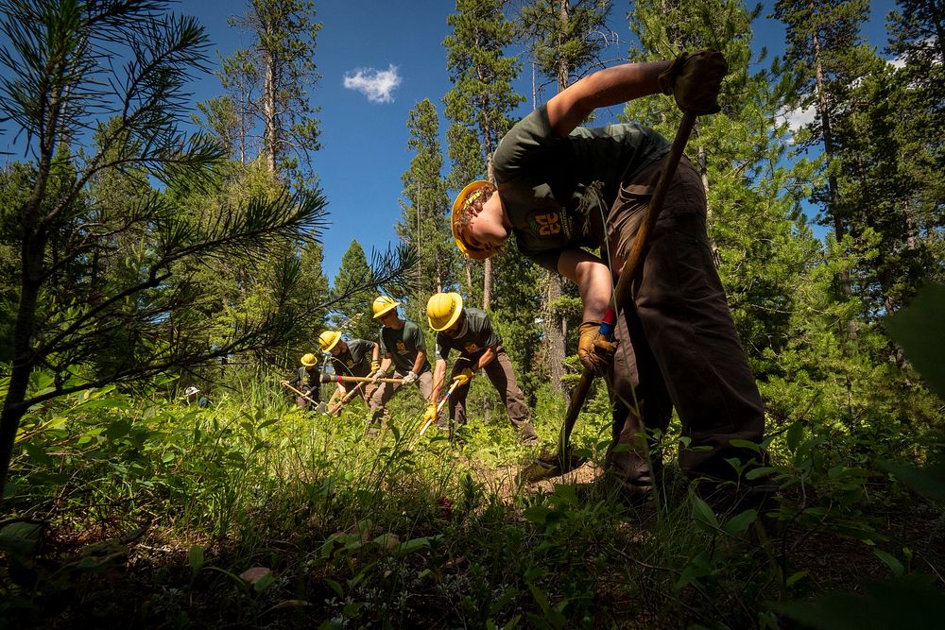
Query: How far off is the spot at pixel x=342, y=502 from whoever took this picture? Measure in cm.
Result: 136.6 cm.
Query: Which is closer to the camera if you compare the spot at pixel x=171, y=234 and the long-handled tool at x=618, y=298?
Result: The spot at pixel x=171, y=234.
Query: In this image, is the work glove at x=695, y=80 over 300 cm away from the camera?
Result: No.
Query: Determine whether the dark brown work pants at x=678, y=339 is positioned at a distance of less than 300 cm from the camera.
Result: Yes.
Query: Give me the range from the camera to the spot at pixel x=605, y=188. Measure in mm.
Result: 1799 mm.
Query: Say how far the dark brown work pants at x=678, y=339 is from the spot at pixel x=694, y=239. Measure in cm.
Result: 30.9 cm.
